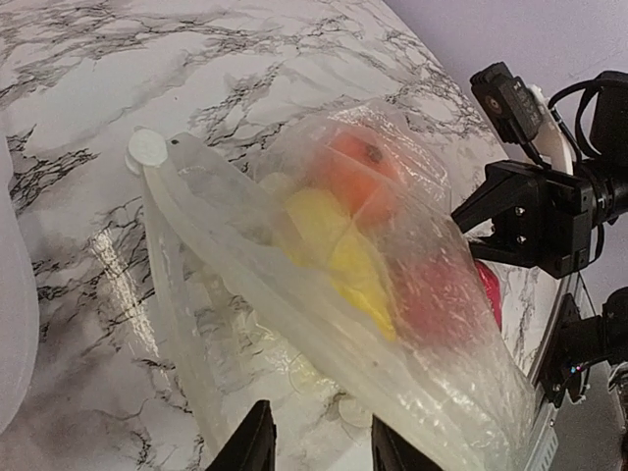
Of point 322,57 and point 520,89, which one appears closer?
point 520,89

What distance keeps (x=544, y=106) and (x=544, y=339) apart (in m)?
0.324

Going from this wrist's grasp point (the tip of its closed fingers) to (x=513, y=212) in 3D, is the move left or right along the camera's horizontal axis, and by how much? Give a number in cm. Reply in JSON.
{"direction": "right", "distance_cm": 13.3}

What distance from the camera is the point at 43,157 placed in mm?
159

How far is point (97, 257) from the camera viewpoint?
0.161 metres

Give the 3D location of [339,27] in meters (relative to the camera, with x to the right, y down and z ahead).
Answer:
(0.025, -0.288, 0.382)

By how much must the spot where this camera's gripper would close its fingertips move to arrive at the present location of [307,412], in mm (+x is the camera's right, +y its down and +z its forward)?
(-9, 53, 95)

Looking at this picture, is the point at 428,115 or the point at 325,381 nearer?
the point at 325,381

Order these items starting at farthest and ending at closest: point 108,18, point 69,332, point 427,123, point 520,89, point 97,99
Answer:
1. point 427,123
2. point 108,18
3. point 97,99
4. point 520,89
5. point 69,332

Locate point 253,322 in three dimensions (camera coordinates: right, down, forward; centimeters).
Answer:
(-4.0, 4.9, 19.5)

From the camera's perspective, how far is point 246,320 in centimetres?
19.3

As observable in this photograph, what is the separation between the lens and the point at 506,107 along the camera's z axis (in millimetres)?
175

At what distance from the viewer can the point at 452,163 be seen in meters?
0.380

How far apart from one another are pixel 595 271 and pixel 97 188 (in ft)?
2.439

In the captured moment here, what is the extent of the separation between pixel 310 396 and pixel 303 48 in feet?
1.108

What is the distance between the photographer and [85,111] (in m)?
0.183

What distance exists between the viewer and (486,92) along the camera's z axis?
18.4 centimetres

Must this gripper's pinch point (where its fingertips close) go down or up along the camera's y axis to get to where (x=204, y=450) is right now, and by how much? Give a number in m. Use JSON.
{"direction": "down", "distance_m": 0.062}

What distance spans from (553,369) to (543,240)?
25.7cm

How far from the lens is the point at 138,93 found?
209 millimetres

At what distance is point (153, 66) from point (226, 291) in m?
0.195

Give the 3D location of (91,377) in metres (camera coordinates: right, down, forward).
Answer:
(-0.121, 0.072, 0.137)

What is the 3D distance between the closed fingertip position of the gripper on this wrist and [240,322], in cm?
10.9

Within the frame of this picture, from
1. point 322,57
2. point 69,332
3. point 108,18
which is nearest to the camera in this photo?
point 69,332

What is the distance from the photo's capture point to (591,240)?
18.7cm

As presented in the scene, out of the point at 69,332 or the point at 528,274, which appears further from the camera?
the point at 528,274

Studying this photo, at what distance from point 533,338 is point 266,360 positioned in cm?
33.9
